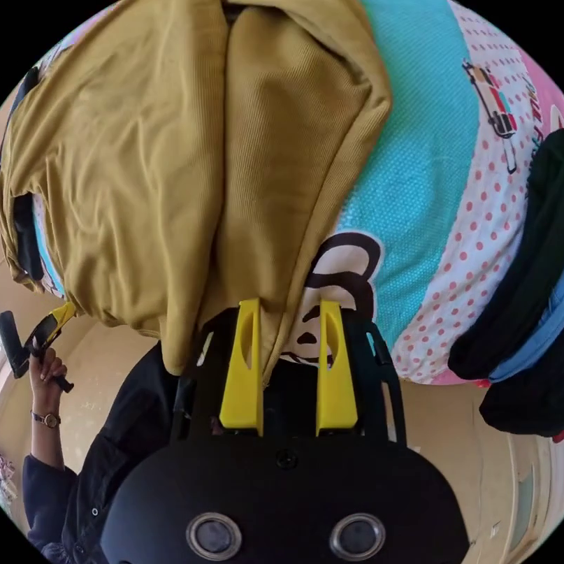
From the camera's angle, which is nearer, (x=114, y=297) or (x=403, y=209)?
(x=403, y=209)

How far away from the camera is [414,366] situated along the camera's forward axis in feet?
0.711

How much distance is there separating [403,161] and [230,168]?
13.0cm

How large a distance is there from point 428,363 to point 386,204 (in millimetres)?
223

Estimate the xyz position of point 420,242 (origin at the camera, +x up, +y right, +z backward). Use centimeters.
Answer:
(4.0, 12.6, -15.2)

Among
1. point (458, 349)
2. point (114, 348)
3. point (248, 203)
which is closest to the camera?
point (248, 203)

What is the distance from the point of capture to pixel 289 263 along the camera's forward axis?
0.161 meters

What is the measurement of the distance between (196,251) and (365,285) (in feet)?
0.503

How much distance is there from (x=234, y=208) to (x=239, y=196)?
0.40 inches

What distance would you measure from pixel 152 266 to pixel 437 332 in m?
0.349

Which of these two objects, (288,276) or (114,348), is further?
(114,348)

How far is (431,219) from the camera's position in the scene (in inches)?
5.53

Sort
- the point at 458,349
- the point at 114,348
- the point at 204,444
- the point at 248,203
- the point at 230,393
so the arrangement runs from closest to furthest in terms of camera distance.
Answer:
the point at 204,444, the point at 230,393, the point at 248,203, the point at 458,349, the point at 114,348

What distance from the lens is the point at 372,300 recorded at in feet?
0.611

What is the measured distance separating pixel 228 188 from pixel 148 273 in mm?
150

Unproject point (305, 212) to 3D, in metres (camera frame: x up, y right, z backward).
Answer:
(0.054, 0.017, -0.146)

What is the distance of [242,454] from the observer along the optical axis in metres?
0.039

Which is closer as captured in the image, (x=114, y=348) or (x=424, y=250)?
(x=424, y=250)

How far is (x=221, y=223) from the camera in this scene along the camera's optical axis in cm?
14.3

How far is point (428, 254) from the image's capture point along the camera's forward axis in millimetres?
156

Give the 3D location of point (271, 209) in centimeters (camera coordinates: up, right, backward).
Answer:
(5.2, -0.7, -13.5)

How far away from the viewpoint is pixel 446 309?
17.6 cm

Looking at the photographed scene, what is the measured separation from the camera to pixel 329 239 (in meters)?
0.162
